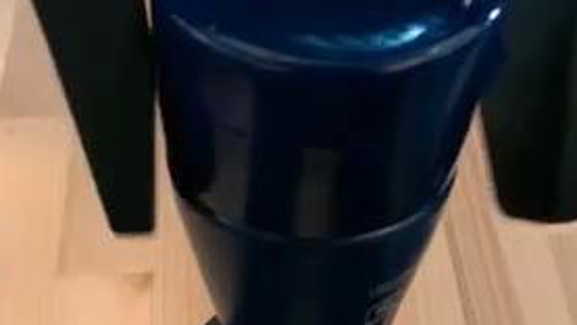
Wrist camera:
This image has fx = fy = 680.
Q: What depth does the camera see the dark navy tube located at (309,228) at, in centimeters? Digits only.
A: 5.8
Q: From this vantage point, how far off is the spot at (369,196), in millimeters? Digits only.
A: 57
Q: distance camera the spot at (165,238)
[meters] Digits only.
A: 0.326
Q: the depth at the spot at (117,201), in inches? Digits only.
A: 2.5
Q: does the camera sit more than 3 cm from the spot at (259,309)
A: yep
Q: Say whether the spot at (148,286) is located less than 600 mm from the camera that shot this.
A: yep
